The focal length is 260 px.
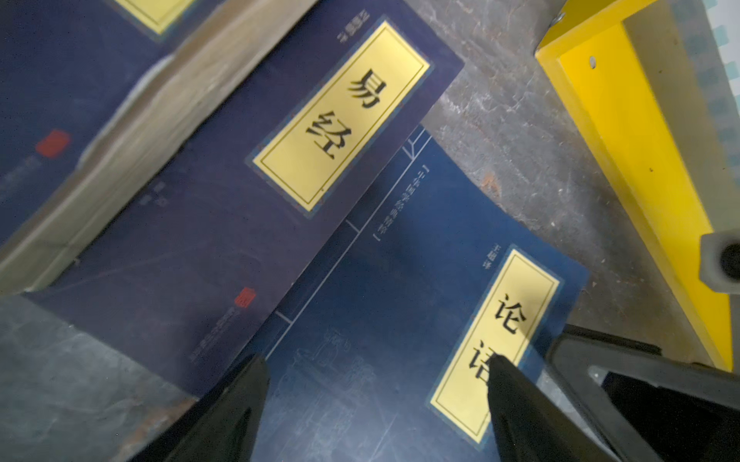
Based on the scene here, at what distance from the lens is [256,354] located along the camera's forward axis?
0.090 metres

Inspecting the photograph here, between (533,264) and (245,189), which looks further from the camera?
(533,264)

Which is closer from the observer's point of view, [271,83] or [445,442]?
[271,83]

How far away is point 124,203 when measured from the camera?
0.090 m

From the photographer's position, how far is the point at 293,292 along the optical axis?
0.118 meters

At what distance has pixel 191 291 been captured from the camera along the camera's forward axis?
0.321 ft

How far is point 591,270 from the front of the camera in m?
0.230

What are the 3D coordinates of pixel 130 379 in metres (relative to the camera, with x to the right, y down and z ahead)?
(-0.094, 0.056, 0.099)

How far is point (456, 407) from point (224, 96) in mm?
174

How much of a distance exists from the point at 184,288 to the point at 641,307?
0.393 meters

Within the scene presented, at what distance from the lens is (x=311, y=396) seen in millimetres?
118

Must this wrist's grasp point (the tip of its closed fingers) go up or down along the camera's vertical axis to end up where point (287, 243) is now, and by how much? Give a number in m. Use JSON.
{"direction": "up", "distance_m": 0.043}

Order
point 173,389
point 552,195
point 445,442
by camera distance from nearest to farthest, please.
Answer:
point 173,389
point 445,442
point 552,195

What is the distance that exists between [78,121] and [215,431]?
8.6 centimetres

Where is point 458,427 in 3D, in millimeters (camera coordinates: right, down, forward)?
(43, 99, 133)

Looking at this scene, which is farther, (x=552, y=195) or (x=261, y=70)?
(x=552, y=195)

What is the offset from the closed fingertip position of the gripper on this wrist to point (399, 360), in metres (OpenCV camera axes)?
(0.014, 0.015, 0.037)

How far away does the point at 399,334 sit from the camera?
133mm

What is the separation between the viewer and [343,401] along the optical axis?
0.122 metres

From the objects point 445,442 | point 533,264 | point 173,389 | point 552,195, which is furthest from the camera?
point 552,195

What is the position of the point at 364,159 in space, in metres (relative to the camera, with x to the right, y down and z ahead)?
(-0.005, -0.028, 0.122)

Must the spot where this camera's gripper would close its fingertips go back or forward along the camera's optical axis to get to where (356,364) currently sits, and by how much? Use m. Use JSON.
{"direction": "forward", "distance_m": 0.031}

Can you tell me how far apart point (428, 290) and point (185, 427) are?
0.109 meters

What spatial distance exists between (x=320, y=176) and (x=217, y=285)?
58 millimetres

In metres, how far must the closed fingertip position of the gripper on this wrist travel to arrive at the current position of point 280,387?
0.049

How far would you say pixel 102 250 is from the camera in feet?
0.289

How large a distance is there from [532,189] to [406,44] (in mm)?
139
